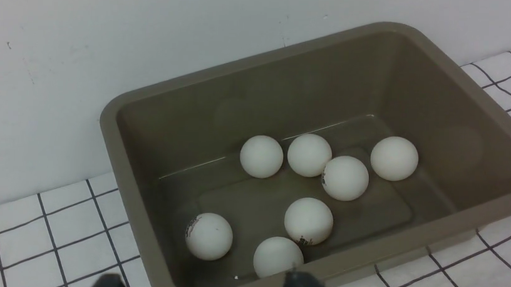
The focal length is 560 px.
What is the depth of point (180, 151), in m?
0.537
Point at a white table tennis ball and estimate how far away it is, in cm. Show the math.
Position in the image: (345, 176)
Edge pixels: (322, 178), (368, 178)
Size in the image = 368 − 322 = 46 px
Actual size ≈ 3.9 cm
Depth = focal length × actual size ÷ size in the image = 560 × 3.9 ÷ 46 = 47.5 cm
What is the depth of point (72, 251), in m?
0.503
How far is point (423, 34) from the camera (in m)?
0.566
